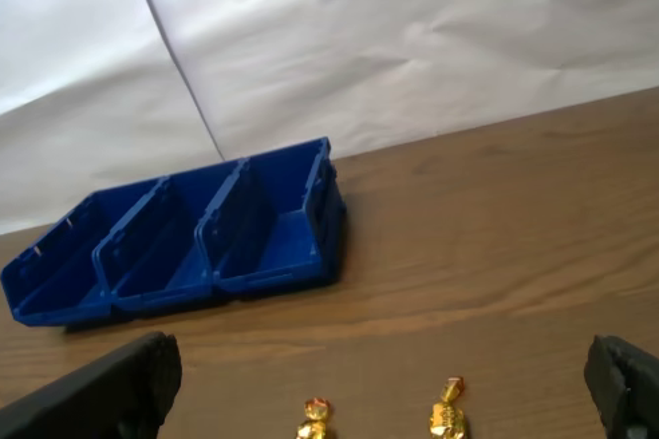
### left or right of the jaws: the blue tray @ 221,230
Left

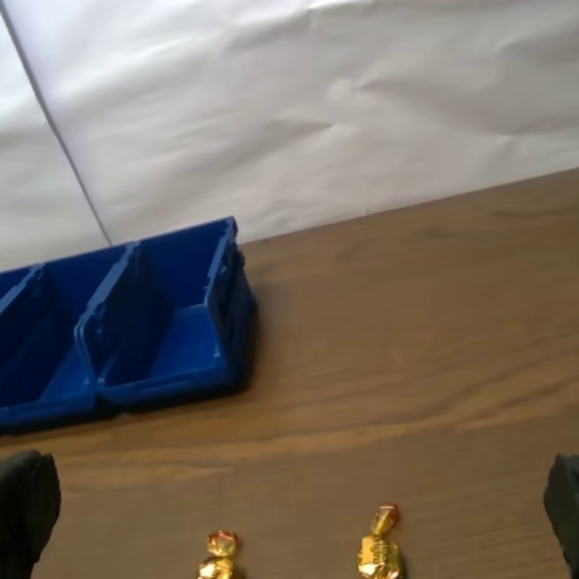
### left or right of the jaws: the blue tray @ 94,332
Left

